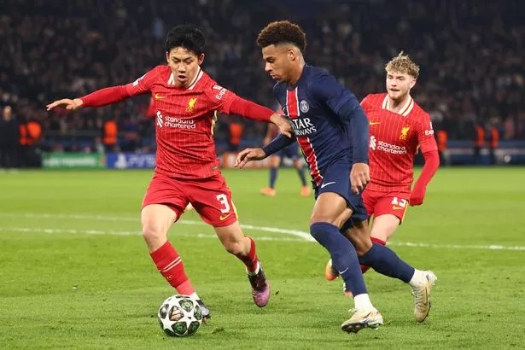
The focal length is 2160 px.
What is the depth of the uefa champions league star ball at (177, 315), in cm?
1368.7
